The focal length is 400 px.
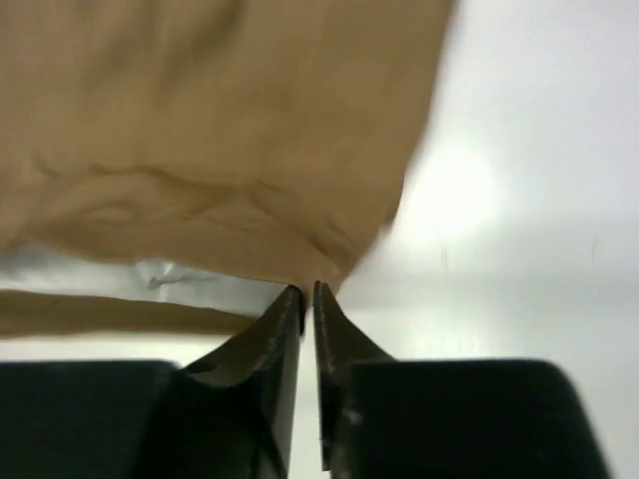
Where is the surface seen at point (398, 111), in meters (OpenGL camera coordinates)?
(0.050, 0.084, -0.252)

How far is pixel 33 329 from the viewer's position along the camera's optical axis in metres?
0.279

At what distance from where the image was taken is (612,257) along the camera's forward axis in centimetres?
24.8

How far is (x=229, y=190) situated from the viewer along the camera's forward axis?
0.261 meters

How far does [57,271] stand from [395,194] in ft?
0.794

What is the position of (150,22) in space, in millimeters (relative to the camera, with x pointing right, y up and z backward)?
(-112, 144, -255)

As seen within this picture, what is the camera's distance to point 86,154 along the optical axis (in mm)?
271

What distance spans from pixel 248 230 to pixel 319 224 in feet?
0.153

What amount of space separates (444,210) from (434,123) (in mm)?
58

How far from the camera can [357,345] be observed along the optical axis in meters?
0.087

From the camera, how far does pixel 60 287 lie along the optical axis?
0.279 metres

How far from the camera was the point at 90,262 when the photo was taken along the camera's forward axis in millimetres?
269

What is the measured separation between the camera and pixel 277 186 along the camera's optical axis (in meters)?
0.256

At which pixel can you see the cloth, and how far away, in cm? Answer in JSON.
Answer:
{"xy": [200, 151], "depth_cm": 26.4}

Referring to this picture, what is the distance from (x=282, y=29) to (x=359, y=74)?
0.188 feet
